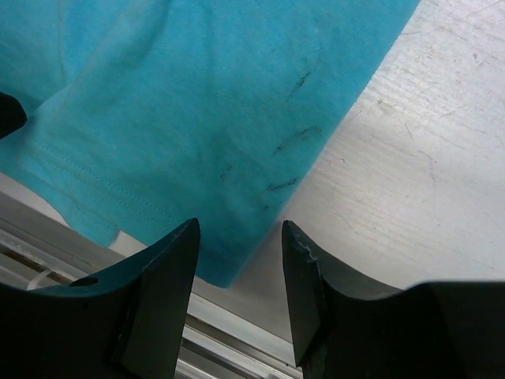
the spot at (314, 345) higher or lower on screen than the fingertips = lower
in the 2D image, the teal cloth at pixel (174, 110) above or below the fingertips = above
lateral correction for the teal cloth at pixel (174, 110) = left
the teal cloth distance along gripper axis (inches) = 1.5
